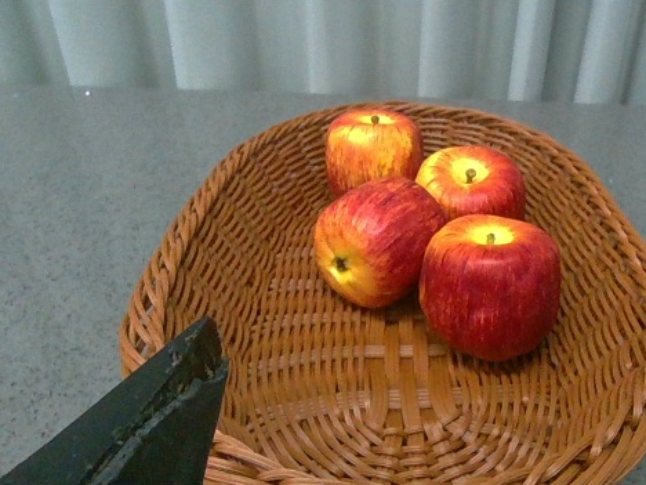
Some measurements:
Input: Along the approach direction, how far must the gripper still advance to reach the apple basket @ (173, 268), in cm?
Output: 13.0 centimetres
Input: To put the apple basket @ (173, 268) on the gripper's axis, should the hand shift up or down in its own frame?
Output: Down
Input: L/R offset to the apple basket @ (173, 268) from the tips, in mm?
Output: Left 110 millimetres
